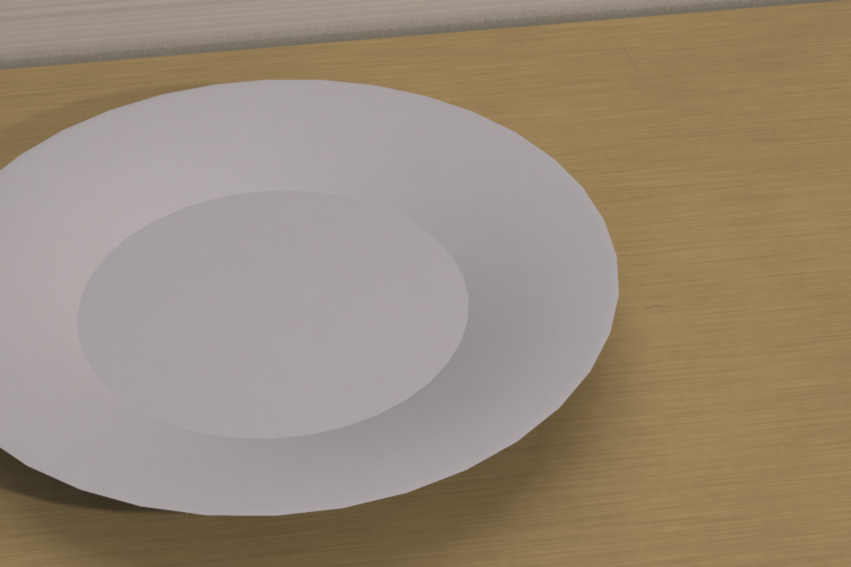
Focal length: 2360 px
### Distance from camera to the spot at pixel 147,499: does it exceed 30 inches? Write 1 for yes and 0 for no.
0

### How far into the scene is the spot at pixel 367,278, counting from the camera?
about 26.9 inches

### Give me the range from the camera to the plate at 289,297.
about 26.6 inches

### How far from the camera would you say the spot at pixel 520,438 is?
about 25.0 inches

### depth from camera for the spot at pixel 111,365
about 25.7 inches

